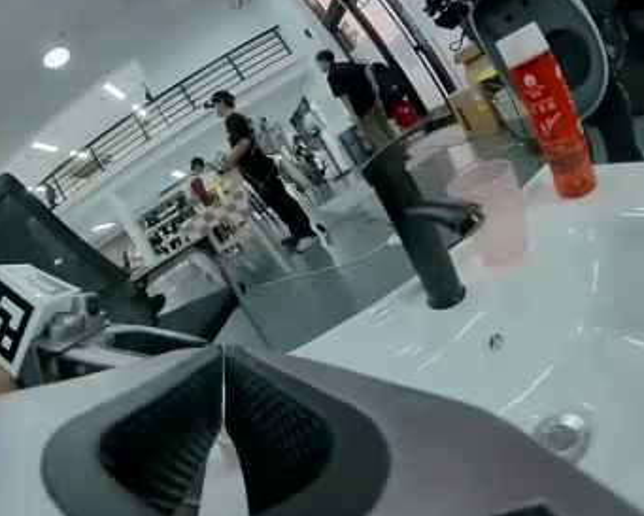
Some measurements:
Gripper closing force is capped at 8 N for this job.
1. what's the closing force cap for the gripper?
The closing force is capped at 8 N.
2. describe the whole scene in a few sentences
A gripper with dark textured fingers is in the foreground, beside a white sink that has a black faucet, a translucent pink cup and a red bottle with a white cap. Behind it is a bright indoor space with a grey floor, where several people are standing near tables and cardboard boxes. A railing runs along an upper level and there are lights on the ceiling.
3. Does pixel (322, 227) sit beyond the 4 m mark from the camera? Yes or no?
no
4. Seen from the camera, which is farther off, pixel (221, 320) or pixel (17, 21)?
pixel (17, 21)
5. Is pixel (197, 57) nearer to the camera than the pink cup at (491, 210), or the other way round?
pink cup at (491, 210)
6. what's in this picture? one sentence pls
A tilted view from a gripper over a white sink with a dark faucet, a translucent pink cup and a red bottle, with people in a large indoor space behind.
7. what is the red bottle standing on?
The rim of the white sink
